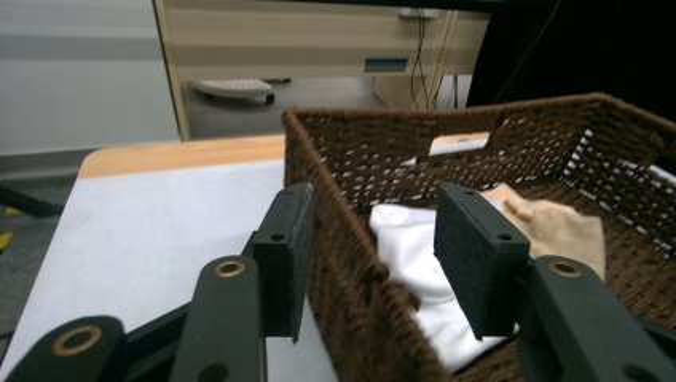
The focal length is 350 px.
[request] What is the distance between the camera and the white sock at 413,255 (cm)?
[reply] approx. 28 cm
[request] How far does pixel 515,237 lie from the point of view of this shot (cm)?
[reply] approx. 7 cm
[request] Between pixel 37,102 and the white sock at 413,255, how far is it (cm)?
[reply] approx. 149 cm
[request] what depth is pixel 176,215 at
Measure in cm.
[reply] approx. 34 cm
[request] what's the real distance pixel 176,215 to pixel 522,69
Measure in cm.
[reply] approx. 151 cm
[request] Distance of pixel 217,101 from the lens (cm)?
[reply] approx. 197 cm
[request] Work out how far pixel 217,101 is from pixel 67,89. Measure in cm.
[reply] approx. 82 cm
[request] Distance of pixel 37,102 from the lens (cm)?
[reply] approx. 120 cm
